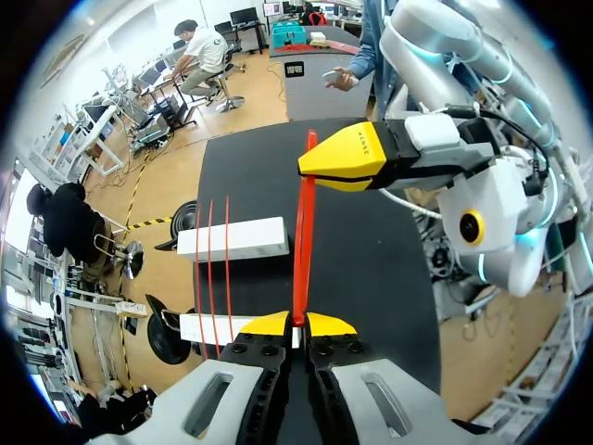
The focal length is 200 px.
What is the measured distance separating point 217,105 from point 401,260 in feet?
9.02

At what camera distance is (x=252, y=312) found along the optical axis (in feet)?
1.55

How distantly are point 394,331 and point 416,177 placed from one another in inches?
18.53

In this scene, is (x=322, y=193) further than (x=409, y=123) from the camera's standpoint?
Yes

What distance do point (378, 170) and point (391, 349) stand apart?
0.51 meters

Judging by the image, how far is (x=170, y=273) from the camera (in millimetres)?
1302

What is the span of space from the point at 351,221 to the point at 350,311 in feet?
0.83

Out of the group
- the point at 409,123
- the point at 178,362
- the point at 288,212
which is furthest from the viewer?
the point at 178,362

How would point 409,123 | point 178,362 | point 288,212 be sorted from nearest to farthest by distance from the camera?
point 409,123 < point 288,212 < point 178,362

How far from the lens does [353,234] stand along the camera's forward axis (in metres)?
0.54

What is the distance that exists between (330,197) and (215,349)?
0.55 metres

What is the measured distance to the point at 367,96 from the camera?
4.929 ft

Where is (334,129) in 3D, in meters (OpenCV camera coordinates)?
(0.130, -0.391, 0.693)

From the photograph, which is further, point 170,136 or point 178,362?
point 170,136

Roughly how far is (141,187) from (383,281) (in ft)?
7.99

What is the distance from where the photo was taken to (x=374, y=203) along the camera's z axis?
570 mm

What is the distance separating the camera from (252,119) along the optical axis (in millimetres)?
1881

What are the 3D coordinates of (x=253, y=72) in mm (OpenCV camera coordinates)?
(-779, -2557, 2393)

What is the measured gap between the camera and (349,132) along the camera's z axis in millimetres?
97

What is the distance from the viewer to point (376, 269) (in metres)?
0.50

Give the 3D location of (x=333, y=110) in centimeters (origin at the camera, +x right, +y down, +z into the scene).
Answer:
(31.8, -117.1, 167.8)

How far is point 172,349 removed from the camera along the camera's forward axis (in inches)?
27.83

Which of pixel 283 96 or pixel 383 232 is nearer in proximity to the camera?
pixel 383 232
